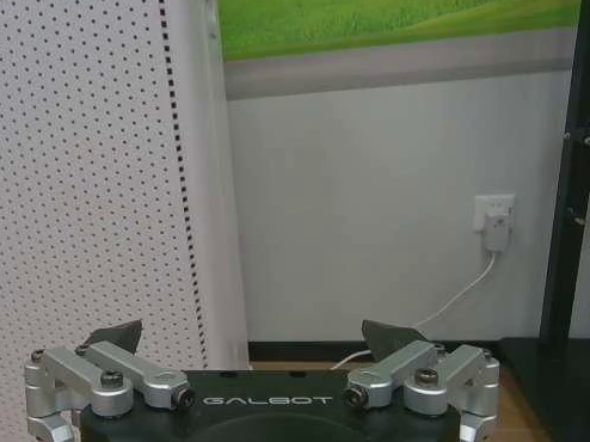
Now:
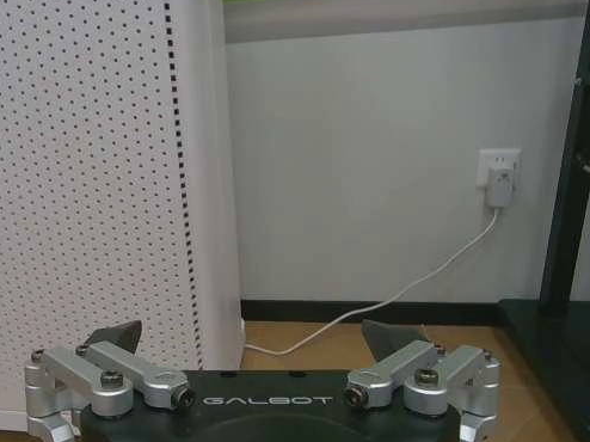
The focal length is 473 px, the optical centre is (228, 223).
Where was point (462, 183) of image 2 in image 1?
[460, 227]
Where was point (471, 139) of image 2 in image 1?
[466, 186]
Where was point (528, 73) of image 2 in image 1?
[519, 123]
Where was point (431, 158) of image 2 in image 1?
[429, 204]
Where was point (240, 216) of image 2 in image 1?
[245, 262]
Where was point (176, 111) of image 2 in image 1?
[185, 197]
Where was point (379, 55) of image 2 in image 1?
[375, 109]
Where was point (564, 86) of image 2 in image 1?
[554, 135]
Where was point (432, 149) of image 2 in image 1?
[430, 196]
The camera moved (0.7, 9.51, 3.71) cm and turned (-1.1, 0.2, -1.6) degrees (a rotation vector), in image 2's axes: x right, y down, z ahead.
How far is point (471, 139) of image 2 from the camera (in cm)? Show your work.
In image 1: (466, 186)
Lens distortion: small
With the camera's turn undone = (466, 186) rotated by (1.1, -0.2, 1.6) degrees = (465, 184)
Disparity in y = 184 − 139 = 45 px
Pixels from centre = 184 − 223 = -39 px
Depth = (focal length × move down − pixels from centre × move ahead) ÷ disparity = (473 × 9.51 − (-39) × 3.71) ÷ 45 = (4498.23 − (-144.69)) ÷ 45 = 4642.92 ÷ 45 = 103.2 cm
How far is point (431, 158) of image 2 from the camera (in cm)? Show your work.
In image 1: (429, 204)
Lens distortion: small
With the camera's turn undone = (429, 204) rotated by (1.1, -0.2, 1.6) degrees = (428, 201)
Disparity in y = 201 − 158 = 43 px
Pixels from centre = 201 − 223 = -22 px
Depth = (focal length × move down − pixels from centre × move ahead) ÷ disparity = (473 × 9.51 − (-22) × 3.71) ÷ 43 = (4498.23 − (-81.62)) ÷ 43 = 4579.85 ÷ 43 = 106.5 cm
